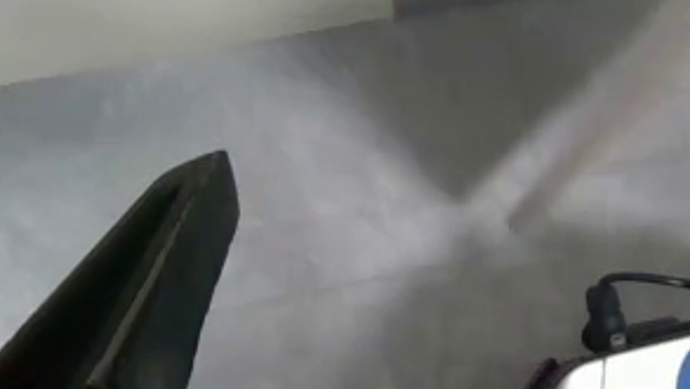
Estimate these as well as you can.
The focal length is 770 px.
Next, the distance between the surface at 476,140 and the surface at 352,137. (Unit: cm) Reply in plain English. Answer: The 3D distance between the surface at 476,140 and the surface at 352,137 comes to 12.3 cm.
Distance of the surface at 370,206 from the lens? (Unit: cm) Reply in plain English. Answer: The camera is separated from the surface at 370,206 by 76.3 cm.
How far would I have to move to get from the surface at 168,76 to the surface at 370,206 in a straight line? (Unit: cm) Reply in plain English. Answer: From the surface at 168,76 to the surface at 370,206 it is 22.9 cm.
